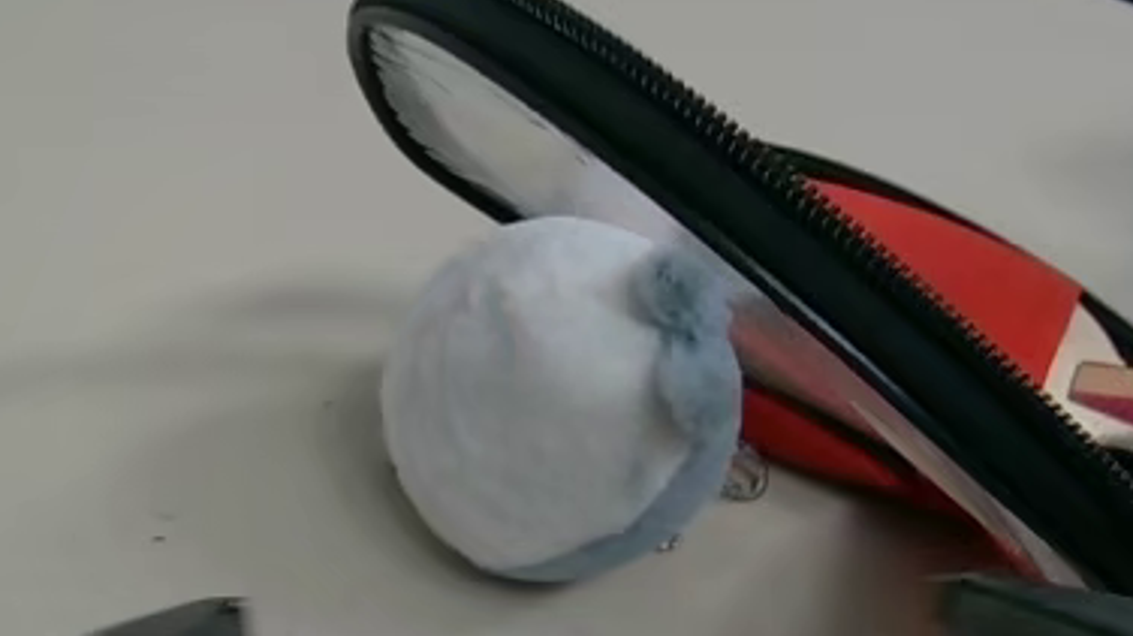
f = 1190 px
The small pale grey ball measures 6.5 cm across.
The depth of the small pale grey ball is 19.3 cm.
